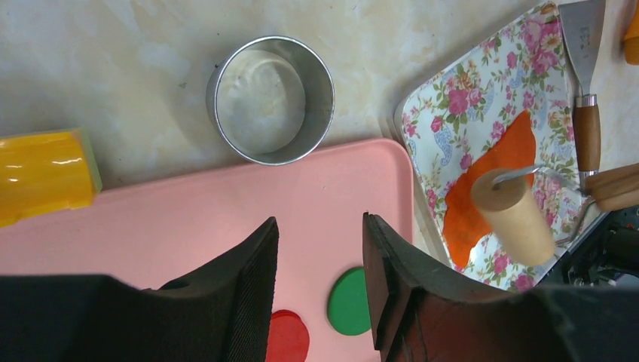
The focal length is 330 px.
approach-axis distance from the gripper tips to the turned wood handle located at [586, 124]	209 millimetres
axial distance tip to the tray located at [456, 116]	149 millimetres
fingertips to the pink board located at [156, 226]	110 millimetres
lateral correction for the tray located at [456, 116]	Right
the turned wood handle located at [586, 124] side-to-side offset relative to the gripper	Right: 302 millimetres
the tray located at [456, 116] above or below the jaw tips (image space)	Above
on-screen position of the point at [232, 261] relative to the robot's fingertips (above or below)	Below
